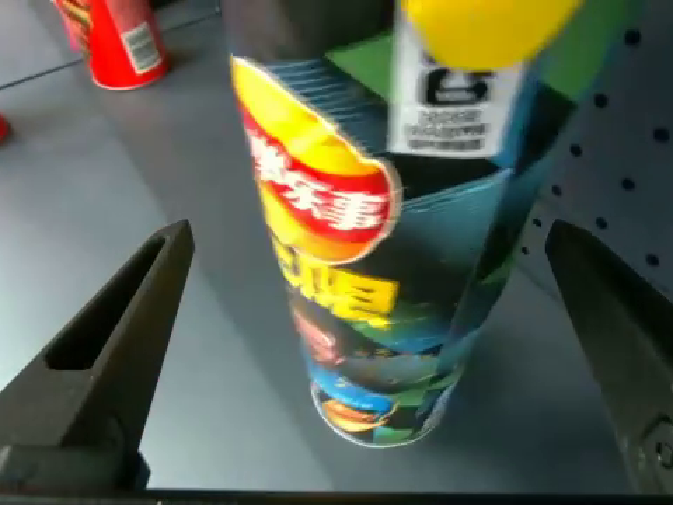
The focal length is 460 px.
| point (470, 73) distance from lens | 0.066m |
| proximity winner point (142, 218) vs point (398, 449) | point (398, 449) |
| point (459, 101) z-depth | 0.070m |
